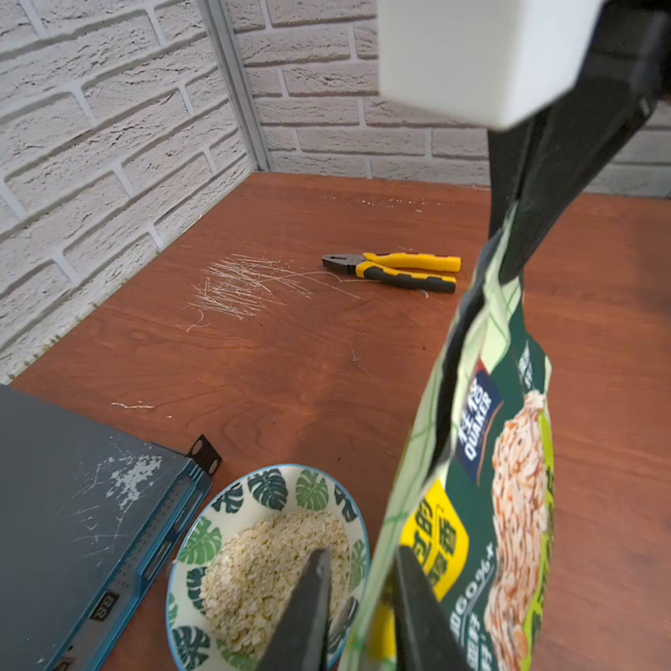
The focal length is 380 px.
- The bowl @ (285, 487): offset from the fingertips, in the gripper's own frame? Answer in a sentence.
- You'd move 58 mm left, 123 mm down and 140 mm forward.
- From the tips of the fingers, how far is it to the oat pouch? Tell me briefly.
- Around 69 mm, I'd say.
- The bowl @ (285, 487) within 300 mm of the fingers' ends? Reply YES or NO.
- YES.
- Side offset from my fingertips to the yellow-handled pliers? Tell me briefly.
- Around 12 mm right.
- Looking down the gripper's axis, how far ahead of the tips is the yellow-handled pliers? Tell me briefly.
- Something like 396 mm.
